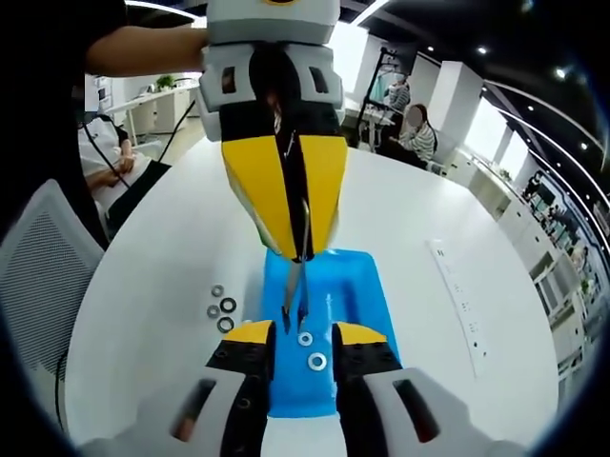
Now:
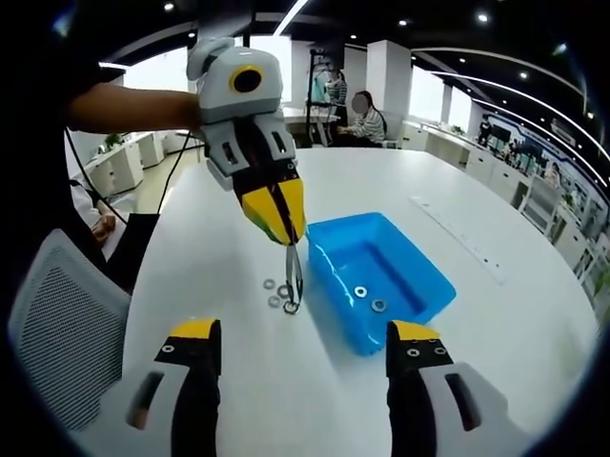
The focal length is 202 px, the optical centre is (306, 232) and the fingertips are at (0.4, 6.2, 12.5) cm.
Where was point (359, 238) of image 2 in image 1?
[340, 275]
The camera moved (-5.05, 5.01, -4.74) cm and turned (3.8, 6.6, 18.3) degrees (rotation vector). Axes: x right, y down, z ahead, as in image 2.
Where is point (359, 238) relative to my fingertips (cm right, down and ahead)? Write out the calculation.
In image 1: (340, 275)
Lens distortion: small
With the camera's turn undone = (340, 275) rotated by (-3.8, -6.6, -18.3) degrees = (331, 279)
Shift in y = 279 - 238 = 41 px
Pixels from centre = 279 - 232 = 47 px
Depth = (focal length * move down - pixels from centre * move ahead) / shift = (202 * 5.01 - 47 * (-4.74)) / 41 = (1012.02 - (-222.78)) / 41 = 1234.8 / 41 = 30.1 cm
Right of the camera: about 8.2 cm
Down from the camera: about 0.8 cm
From the fingertips = (right, down, depth) - fingertips = (8.2, 0.8, 30.1) - (0.4, 6.2, 12.5) = (7.8, -5.4, 17.6) cm
Between the fingers? no
